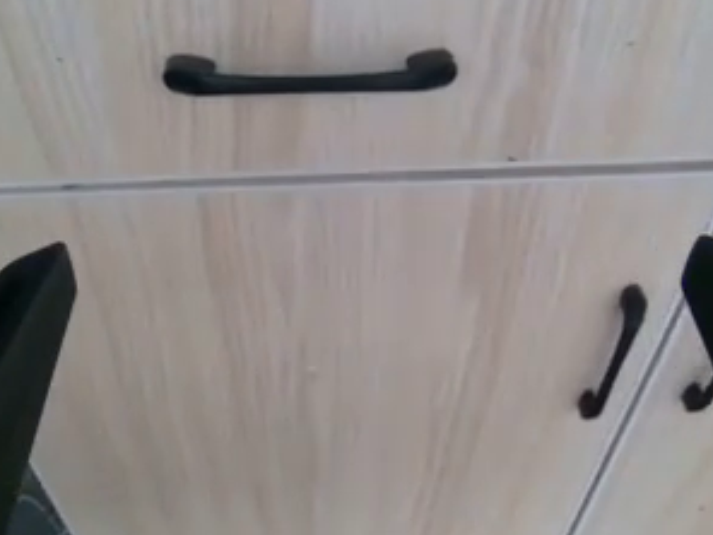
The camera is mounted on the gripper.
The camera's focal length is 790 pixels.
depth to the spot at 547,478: 72 cm.
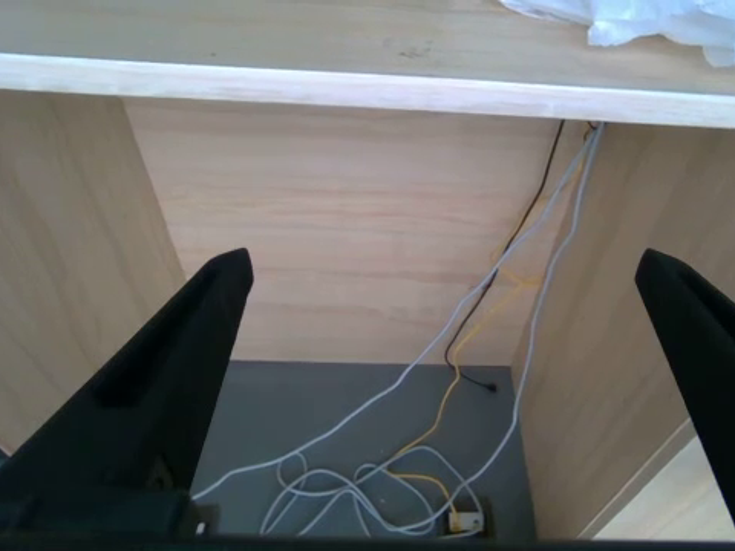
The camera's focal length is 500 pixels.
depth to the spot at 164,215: 97 cm.
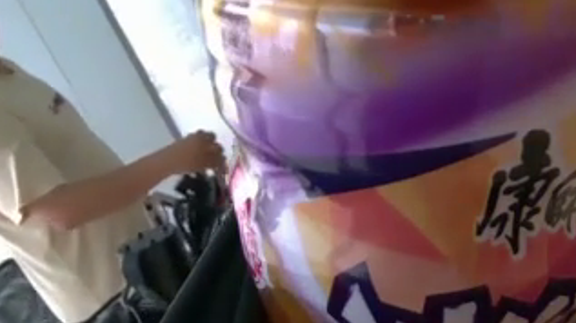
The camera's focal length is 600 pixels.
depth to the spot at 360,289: 7 cm.
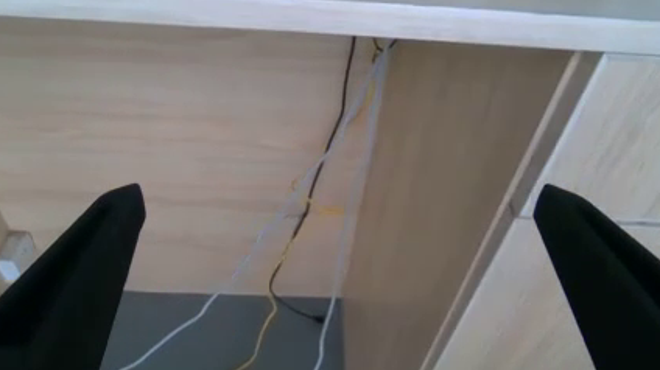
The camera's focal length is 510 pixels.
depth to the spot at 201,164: 96 cm.
